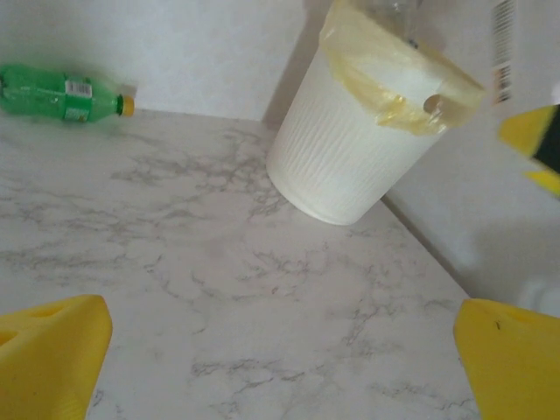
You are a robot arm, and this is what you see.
How far does the surface at (252, 287) lie from the point of view of this shot?
~429 mm
Which is the more faraway one, the surface at (450, 164) or the surface at (511, 374)?
The surface at (450, 164)
How far is the surface at (257, 217) beyond the surface at (117, 398) as seen from the camera?
~253 mm
Is the surface at (530, 115) farther from the camera than the surface at (126, 126)?
No
